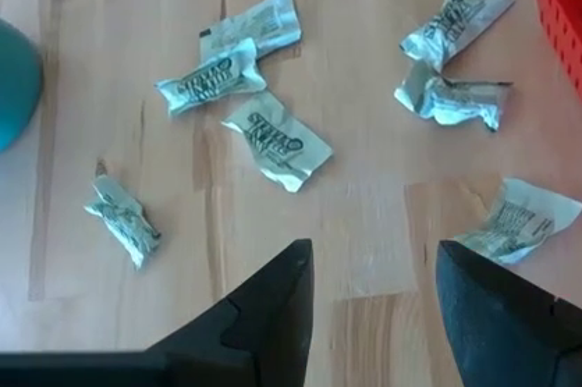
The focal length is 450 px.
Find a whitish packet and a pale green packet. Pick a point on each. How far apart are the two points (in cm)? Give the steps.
Whitish packet: at (290, 149), depth ≈ 22.7 cm
Pale green packet: at (224, 77), depth ≈ 24.3 cm
Offset in the image plane ≈ 5.5 cm
Depth offset = 24.3 − 22.7 = 1.6 cm
Distance = √(offset in the image plane² + depth offset²) = √(5.5² + 1.6²) = 5.7 cm
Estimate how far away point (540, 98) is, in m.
0.204
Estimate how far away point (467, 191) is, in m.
0.203
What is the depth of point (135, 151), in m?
0.256
